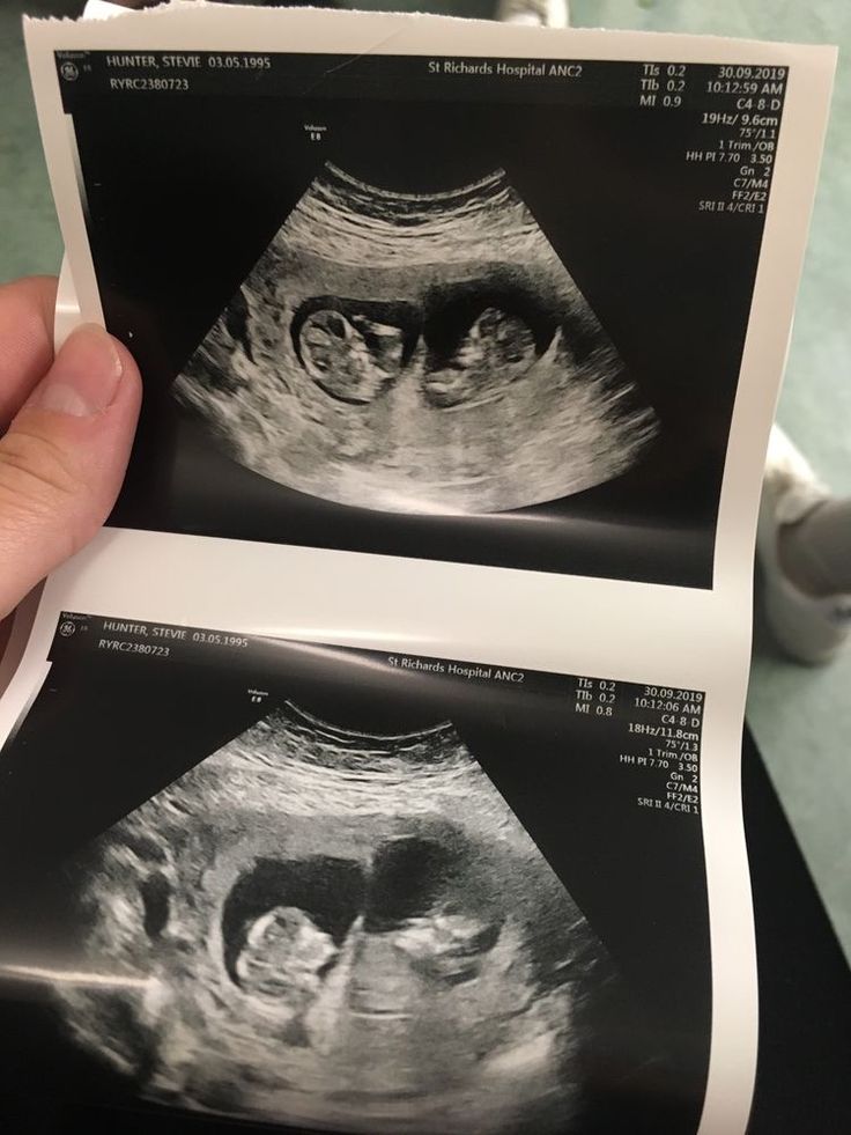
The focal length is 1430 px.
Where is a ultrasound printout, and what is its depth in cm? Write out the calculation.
Pixel: (430, 295)
Opposite edges: (89, 243), (742, 341)
Apparent span = √((742 − 89)² + (341 − 243)²) = 660 px
Physical span ≈ 9.8 cm
Distance = focal length × physical span / apparent span = 1430 × 9.8 / 660 = 21.2 cm
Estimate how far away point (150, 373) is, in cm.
22.1
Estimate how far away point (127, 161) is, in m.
0.21
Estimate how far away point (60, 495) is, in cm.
21.2
